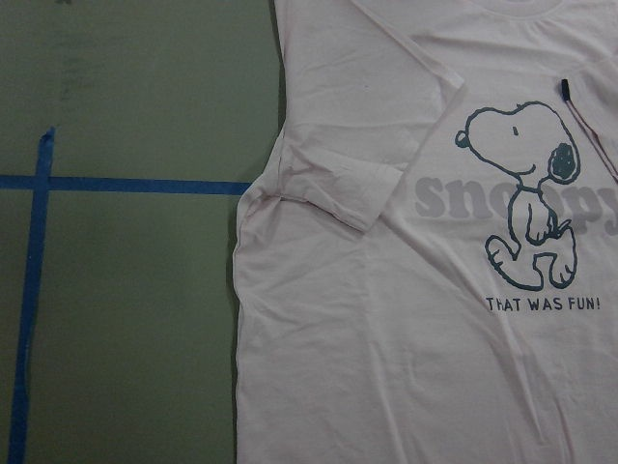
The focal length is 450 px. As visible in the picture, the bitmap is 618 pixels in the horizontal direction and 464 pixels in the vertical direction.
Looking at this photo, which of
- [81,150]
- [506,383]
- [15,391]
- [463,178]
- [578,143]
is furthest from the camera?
[578,143]

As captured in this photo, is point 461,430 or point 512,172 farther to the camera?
point 512,172

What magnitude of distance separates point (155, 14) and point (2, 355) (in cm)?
27.4

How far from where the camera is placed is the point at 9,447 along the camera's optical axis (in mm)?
280

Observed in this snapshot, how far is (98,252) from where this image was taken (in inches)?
12.36

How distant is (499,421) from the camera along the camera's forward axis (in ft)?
1.130

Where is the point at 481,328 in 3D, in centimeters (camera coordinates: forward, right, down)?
(35.7, 13.7, 7.4)

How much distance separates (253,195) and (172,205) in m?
0.060

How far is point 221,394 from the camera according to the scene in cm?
31.1

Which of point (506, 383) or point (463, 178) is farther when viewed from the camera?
point (463, 178)

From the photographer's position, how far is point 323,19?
388mm

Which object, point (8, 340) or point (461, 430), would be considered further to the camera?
point (461, 430)

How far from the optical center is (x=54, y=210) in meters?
0.314

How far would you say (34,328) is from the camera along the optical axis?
296 mm

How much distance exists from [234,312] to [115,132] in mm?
160

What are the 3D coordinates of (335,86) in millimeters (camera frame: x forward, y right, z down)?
(377, 22, -124)

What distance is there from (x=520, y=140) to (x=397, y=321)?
0.202 m

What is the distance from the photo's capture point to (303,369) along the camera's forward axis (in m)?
0.324

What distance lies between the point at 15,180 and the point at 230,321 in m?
0.179

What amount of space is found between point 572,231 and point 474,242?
0.316ft

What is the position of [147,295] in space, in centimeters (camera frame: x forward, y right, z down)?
(31.4, -11.3, 4.2)

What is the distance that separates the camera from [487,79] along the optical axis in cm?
40.9

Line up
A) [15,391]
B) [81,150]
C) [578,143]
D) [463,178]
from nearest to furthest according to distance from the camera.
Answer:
[15,391] → [81,150] → [463,178] → [578,143]
